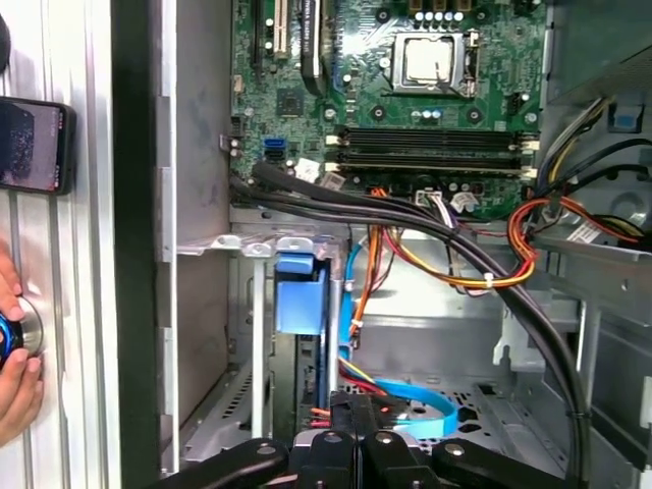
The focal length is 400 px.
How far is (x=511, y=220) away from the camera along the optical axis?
0.294m

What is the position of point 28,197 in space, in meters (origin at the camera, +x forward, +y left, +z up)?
(0.370, 0.278, 0.049)

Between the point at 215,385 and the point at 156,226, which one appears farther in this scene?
the point at 215,385

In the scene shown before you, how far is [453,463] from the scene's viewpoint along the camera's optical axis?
0.331 ft

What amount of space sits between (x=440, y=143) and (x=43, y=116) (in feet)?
1.110

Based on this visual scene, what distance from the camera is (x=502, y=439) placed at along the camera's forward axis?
0.271 metres

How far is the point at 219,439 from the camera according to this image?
0.764 ft

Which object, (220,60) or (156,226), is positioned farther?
(220,60)

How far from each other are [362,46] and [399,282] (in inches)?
7.72

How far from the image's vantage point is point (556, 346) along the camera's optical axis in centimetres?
22.5

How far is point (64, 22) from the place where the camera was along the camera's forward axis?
0.349 meters

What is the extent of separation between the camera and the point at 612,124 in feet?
1.042

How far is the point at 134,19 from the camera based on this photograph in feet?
0.572

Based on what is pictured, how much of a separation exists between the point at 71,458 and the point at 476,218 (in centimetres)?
44.4

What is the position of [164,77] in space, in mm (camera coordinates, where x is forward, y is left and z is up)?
(182, 74, 78)

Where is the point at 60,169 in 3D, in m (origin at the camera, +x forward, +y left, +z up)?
(0.350, 0.234, 0.070)

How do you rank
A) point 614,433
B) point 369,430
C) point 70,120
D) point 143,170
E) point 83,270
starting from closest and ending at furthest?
1. point 369,430
2. point 143,170
3. point 614,433
4. point 70,120
5. point 83,270

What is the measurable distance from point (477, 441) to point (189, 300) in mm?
218

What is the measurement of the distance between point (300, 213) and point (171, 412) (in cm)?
13.7

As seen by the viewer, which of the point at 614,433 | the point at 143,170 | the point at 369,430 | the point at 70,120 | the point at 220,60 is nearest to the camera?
the point at 369,430

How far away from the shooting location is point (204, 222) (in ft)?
0.963

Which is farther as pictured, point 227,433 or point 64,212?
point 64,212

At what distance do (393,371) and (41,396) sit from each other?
33.6 centimetres
